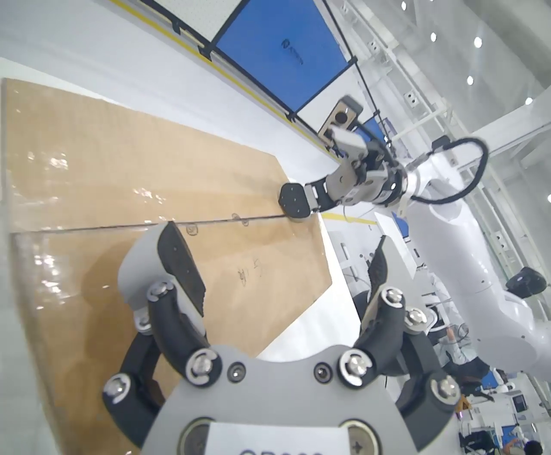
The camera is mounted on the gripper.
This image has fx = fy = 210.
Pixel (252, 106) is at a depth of 2.4m.
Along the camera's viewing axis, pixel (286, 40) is 2.1m out.
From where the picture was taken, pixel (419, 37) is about 4.4m away.
